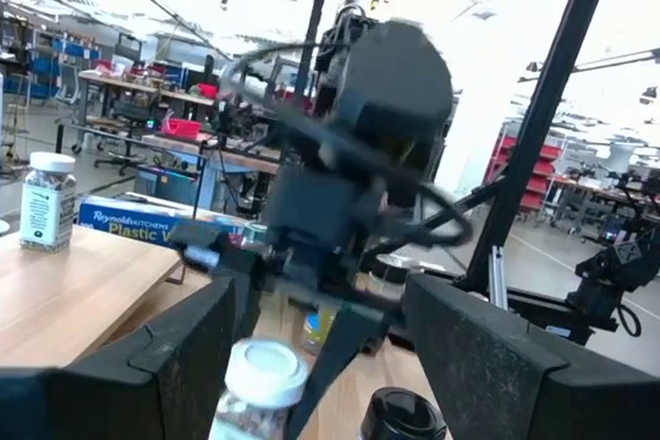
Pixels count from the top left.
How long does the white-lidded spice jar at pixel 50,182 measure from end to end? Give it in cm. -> roughly 11.3cm
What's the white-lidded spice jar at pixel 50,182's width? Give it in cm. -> roughly 5.6cm
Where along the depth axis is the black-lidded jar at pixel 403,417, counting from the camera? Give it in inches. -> roughly 8.8in
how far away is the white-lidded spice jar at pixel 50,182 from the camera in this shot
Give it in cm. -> roughly 44.3cm
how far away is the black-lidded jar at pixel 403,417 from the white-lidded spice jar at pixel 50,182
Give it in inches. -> roughly 16.7in
